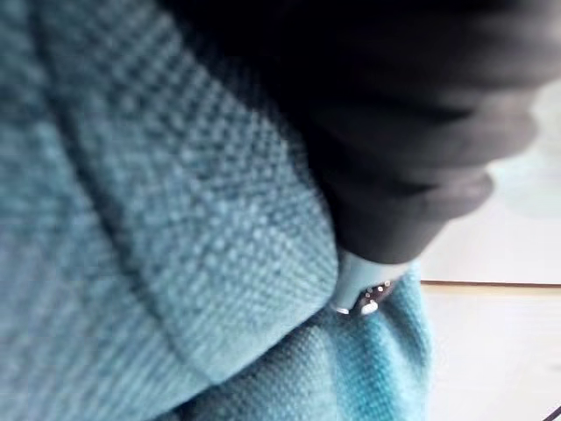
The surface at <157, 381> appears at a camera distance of 6.3 centimetres.
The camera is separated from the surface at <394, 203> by 6.8 centimetres.
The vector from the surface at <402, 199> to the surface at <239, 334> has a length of 5.6 centimetres.
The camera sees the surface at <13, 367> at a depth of 4.7 centimetres.
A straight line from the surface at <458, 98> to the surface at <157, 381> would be 8.5 centimetres long.
